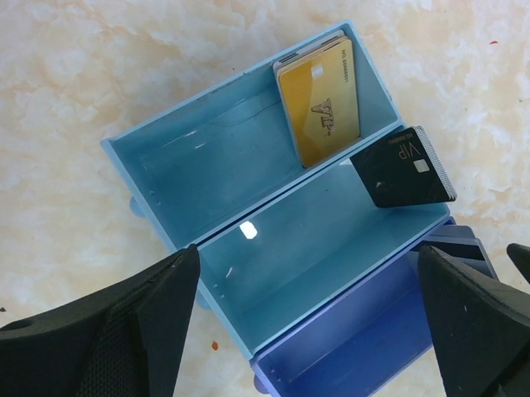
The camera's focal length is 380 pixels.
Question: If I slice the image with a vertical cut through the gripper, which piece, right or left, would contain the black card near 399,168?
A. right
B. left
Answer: A. right

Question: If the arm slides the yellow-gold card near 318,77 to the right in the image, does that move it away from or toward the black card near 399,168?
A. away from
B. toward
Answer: B. toward

